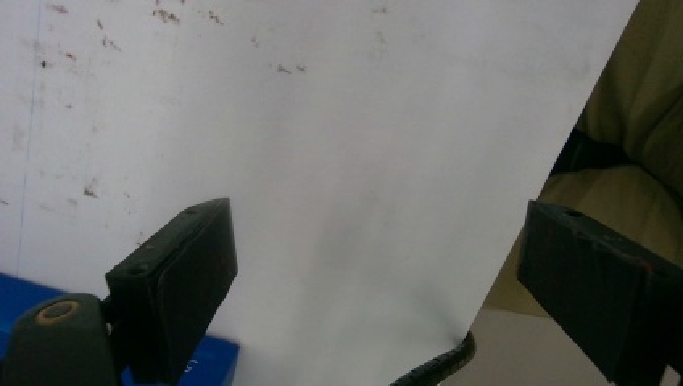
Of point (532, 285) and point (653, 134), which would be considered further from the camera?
point (653, 134)

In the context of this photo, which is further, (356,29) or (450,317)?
(450,317)

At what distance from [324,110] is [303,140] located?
0.83 inches

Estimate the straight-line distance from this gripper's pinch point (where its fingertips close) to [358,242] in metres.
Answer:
0.11

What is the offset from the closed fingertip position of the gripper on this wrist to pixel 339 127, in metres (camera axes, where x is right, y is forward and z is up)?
(-0.011, 0.085, 0.045)

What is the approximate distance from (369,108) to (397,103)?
15mm

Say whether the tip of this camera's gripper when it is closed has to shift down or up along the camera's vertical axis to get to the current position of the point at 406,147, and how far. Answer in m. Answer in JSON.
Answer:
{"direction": "up", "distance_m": 0.034}

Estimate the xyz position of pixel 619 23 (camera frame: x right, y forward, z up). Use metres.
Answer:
(0.143, 0.179, 0.088)

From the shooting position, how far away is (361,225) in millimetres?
214

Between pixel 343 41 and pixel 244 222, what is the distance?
121 mm

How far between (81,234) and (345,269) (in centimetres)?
17.2

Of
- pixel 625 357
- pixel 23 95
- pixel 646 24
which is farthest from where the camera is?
pixel 646 24

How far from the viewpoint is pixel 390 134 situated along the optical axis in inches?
7.82

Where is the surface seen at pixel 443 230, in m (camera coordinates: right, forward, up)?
(0.062, 0.212, -0.023)

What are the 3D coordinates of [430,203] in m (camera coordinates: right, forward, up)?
(0.053, 0.208, -0.006)

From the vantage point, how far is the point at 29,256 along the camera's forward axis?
0.23 m

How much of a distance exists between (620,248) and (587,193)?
299 millimetres

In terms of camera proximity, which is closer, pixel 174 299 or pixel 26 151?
pixel 174 299

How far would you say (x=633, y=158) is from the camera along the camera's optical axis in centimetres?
32.7

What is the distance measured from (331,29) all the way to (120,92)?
0.13 meters

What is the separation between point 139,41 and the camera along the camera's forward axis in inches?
7.54

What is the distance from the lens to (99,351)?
0.05m

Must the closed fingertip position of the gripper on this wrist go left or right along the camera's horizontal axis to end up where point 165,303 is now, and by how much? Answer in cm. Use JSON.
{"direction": "left", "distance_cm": 4.2}

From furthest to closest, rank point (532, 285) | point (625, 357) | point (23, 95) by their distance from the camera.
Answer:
point (23, 95), point (532, 285), point (625, 357)

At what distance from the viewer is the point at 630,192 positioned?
0.31 meters

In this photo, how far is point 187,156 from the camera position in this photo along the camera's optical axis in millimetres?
207

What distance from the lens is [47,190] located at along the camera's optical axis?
0.713 ft
